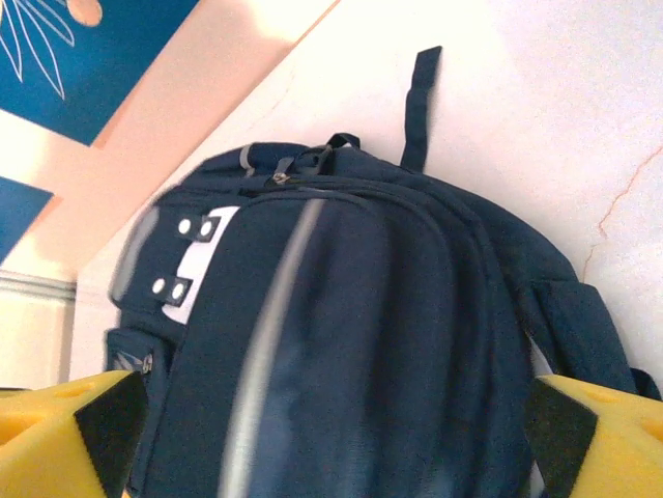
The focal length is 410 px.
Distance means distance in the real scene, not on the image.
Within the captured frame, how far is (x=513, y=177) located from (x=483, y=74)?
0.11 meters

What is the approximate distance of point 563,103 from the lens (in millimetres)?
300

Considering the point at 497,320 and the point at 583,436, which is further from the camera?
the point at 497,320

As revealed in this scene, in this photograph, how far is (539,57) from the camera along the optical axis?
0.32 m

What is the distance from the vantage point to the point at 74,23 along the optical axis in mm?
468

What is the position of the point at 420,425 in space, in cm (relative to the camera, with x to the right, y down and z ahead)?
(4.5, 8.7, 19.8)

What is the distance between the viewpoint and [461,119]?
0.35 m

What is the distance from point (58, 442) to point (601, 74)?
0.36 meters

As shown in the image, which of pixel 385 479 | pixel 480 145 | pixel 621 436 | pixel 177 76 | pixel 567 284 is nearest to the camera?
pixel 621 436

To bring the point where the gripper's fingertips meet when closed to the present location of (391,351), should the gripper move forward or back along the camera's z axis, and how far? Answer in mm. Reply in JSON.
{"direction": "forward", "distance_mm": 119}

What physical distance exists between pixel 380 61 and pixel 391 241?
0.945 feet

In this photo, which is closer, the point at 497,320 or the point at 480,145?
the point at 497,320

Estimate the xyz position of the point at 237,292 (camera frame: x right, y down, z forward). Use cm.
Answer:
(-6.2, 3.1, 28.0)

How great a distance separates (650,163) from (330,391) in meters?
0.24

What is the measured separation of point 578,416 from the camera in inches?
3.01

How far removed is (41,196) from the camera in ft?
2.17

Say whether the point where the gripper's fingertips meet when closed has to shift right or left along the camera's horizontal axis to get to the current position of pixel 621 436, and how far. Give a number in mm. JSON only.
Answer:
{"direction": "right", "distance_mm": 46}

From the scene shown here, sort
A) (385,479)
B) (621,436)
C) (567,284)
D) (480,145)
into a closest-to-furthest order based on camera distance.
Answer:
(621,436) → (385,479) → (567,284) → (480,145)

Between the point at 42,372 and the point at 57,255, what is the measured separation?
0.23 meters

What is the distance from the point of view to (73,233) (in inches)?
29.56

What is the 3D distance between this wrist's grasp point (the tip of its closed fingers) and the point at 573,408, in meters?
0.05

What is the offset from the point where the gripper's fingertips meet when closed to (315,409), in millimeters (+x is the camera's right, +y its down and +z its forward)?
(-8, 52, 121)

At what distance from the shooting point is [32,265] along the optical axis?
2.607 feet

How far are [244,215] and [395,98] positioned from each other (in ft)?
0.69

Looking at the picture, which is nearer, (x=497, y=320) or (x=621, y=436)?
(x=621, y=436)

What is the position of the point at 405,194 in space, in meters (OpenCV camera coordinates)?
(0.047, -0.032, 0.249)

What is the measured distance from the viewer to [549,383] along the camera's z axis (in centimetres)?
8.6
